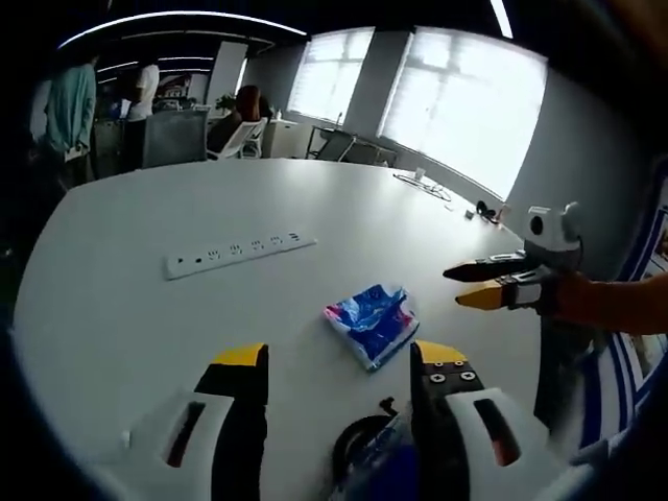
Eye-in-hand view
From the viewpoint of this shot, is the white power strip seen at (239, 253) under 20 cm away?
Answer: No.
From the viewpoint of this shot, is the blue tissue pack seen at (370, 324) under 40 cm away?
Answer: Yes.
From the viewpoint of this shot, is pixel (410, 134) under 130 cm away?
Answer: No.
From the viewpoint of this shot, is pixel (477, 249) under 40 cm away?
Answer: No.
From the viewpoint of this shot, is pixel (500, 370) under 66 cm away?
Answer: Yes.
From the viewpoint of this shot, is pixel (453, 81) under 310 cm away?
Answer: Yes.
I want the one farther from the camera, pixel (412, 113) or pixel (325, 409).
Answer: Pixel (412, 113).
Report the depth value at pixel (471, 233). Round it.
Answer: ~85 cm.
